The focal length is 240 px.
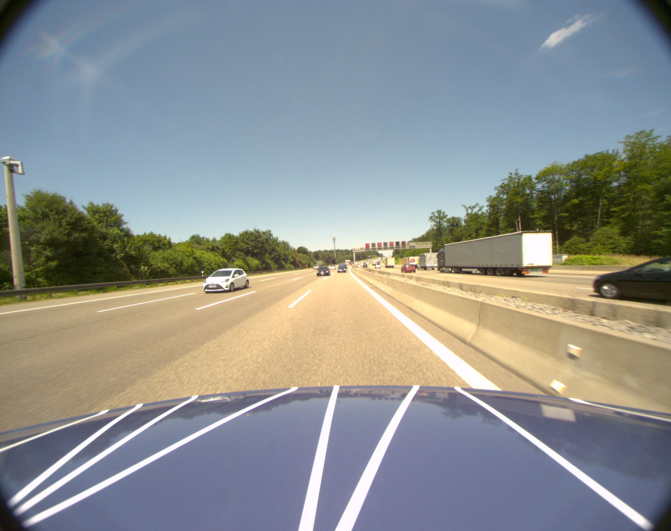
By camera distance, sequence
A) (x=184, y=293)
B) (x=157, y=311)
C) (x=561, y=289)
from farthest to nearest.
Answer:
(x=184, y=293) → (x=561, y=289) → (x=157, y=311)

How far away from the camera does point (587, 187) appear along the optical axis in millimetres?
60258

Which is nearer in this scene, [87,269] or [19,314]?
[19,314]

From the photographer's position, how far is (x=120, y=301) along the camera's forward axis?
41.5 feet

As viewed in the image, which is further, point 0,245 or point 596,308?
point 0,245

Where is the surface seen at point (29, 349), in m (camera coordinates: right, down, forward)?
(-6.75, 1.78, 5.18)

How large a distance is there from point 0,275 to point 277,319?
73.4ft

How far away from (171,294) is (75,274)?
14.1 metres

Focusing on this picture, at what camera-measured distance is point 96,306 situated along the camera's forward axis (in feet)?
36.4

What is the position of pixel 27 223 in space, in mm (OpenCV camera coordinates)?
(-24188, -3473, 18433)

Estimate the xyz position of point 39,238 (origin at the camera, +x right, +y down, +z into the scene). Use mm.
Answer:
(-23523, -2347, 18637)

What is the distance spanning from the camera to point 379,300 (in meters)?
10.6

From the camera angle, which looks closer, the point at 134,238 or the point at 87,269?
the point at 87,269

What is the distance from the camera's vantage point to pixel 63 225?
1934cm

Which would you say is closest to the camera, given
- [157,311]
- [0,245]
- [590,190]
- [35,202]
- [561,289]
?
[157,311]

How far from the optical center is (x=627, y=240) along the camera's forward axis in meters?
37.9

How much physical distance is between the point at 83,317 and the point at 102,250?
19.4 m

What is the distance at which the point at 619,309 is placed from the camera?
7.55m

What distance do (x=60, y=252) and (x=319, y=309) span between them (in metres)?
23.9

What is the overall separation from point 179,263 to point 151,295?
20.9m

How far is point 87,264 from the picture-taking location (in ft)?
70.3

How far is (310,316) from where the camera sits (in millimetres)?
7809

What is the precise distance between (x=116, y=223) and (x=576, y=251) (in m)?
44.1
